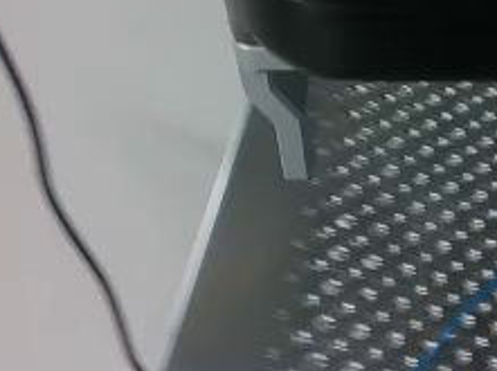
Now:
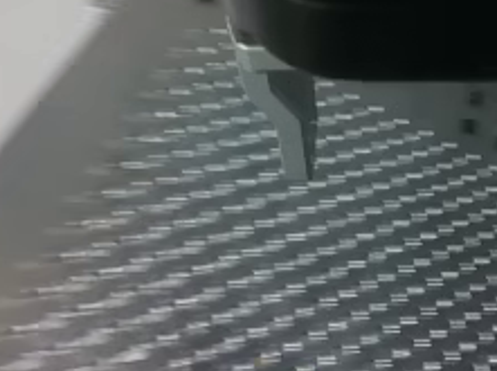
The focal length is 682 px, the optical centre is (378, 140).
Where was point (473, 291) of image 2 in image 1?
out of view
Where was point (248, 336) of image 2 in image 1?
[489, 161]
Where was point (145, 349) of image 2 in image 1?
[421, 176]
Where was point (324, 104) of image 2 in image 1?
out of view
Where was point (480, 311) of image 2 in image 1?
out of view
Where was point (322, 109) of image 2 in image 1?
out of view
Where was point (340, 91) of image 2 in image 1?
out of view
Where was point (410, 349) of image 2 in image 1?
out of view
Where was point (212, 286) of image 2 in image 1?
[453, 126]
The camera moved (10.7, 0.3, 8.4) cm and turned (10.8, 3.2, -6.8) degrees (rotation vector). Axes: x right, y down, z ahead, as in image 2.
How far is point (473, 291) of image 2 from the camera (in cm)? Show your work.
Same point in image 1: out of view, so can't triangulate
Estimated depth ~ 42.7 cm
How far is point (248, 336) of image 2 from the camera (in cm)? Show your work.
Same point in image 1: (489, 161)
Lens distortion: small
Without the rotation = (489, 161) rotated by (-10.8, -3.2, 6.8) degrees = (441, 302)
Disparity in x = 441 - 248 = 193 px
Pixels from centre = 441 - 378 = 63 px
Depth = (focal length * move right - pixels from centre * move ahead) / disparity = (682 * 10.7 - 63 * 8.4) / 193 = (7297.4 - 529.2) / 193 = 6768.2 / 193 = 35.1 cm
